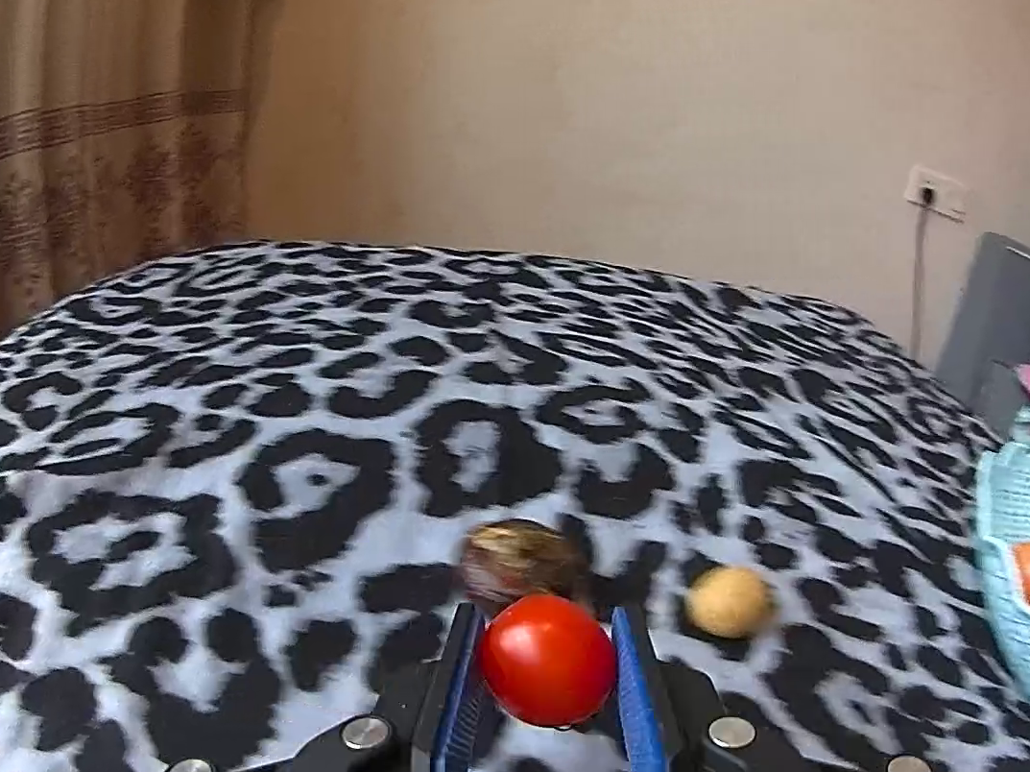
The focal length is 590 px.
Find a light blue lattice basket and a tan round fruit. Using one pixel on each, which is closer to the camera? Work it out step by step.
Light blue lattice basket: pixel (1025, 492), depth ≈ 25.5 cm
Tan round fruit: pixel (727, 600), depth ≈ 19.5 cm
Depths: 19.5 < 25.5
Answer: tan round fruit
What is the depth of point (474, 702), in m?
0.10
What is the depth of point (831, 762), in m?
0.16
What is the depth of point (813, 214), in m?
1.10
